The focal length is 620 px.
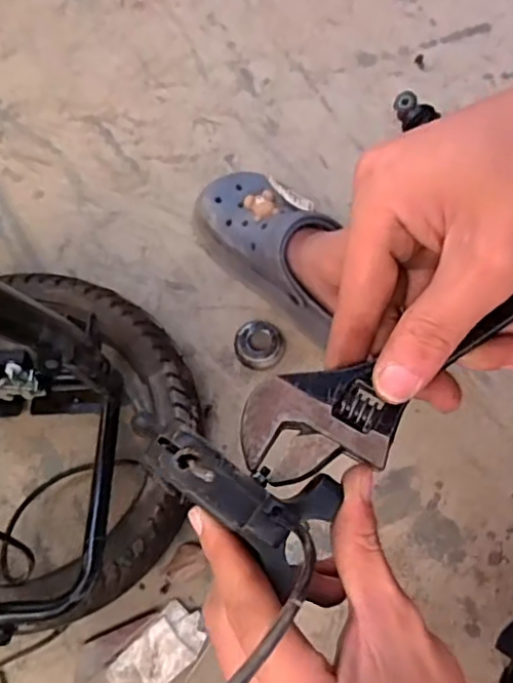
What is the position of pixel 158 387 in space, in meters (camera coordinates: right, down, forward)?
(-0.096, 0.048, 0.612)

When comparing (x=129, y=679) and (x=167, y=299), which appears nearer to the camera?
(x=129, y=679)

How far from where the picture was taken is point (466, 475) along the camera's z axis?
0.62 m

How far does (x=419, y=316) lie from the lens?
0.731ft

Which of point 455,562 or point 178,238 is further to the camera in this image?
point 178,238

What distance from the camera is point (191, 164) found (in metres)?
0.81

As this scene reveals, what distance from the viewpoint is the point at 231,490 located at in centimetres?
18.9

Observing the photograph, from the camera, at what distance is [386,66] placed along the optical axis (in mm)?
868

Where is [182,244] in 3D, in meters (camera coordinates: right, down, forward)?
(-0.086, -0.107, 0.755)

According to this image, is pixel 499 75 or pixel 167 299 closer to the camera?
pixel 167 299

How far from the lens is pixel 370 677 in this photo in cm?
19.4

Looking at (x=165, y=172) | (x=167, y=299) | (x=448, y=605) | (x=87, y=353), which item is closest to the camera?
(x=87, y=353)

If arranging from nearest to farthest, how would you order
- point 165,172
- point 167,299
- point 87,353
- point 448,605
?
point 87,353
point 448,605
point 167,299
point 165,172

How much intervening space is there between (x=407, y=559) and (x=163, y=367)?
0.31 m

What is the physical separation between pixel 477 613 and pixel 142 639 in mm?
330

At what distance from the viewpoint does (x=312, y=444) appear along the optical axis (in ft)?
0.75

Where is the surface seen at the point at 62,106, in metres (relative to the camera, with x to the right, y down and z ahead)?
(-0.242, -0.285, 0.841)

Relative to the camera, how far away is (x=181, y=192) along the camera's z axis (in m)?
0.79

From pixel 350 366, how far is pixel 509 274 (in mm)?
65

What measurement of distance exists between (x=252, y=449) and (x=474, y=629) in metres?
0.46

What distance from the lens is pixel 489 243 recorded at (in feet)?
0.68

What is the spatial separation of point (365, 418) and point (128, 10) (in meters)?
0.85

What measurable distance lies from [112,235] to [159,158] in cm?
12.1
